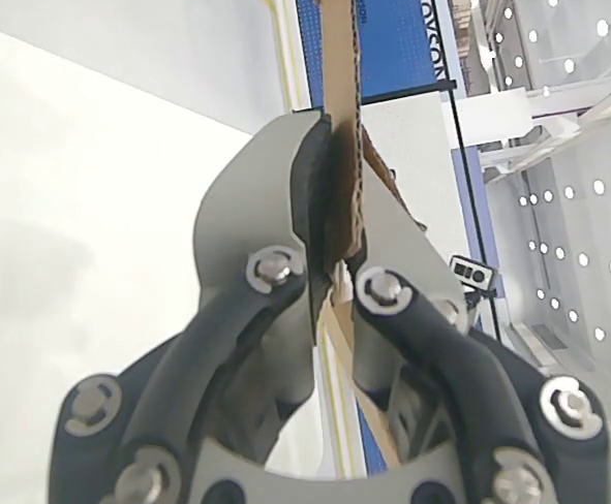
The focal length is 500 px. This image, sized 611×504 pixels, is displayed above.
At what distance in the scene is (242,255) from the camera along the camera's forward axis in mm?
101

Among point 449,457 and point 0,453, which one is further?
point 0,453

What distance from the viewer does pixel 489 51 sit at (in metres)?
6.581

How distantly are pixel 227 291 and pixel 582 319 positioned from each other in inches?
324.36

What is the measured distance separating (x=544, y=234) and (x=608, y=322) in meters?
1.468

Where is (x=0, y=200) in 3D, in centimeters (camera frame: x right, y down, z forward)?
(-17.7, -2.9, 29.3)

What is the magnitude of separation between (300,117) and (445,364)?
75mm

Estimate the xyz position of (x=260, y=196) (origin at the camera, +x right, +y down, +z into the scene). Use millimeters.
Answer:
(-10, -12, 108)

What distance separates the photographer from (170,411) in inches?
2.90

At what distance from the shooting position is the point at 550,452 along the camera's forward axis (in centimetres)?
7.1

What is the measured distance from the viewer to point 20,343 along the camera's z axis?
1.004 ft

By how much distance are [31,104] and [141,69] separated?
142.6cm

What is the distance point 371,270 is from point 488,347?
2.4cm

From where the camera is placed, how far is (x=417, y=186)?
335.2 cm

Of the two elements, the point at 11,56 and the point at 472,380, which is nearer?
the point at 472,380

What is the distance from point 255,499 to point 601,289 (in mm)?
7845

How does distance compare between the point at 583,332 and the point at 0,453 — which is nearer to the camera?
the point at 0,453

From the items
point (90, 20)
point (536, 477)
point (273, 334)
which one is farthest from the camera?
point (90, 20)

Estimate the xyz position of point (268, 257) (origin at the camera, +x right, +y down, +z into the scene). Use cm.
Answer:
(-0.7, 0.1, 9.3)

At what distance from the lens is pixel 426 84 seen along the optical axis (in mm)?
3277

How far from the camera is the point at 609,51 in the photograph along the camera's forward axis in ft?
17.054

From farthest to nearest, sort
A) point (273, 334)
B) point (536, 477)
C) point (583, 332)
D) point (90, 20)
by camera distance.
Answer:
point (583, 332) > point (90, 20) > point (273, 334) > point (536, 477)

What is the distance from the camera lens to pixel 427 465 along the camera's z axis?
0.068m
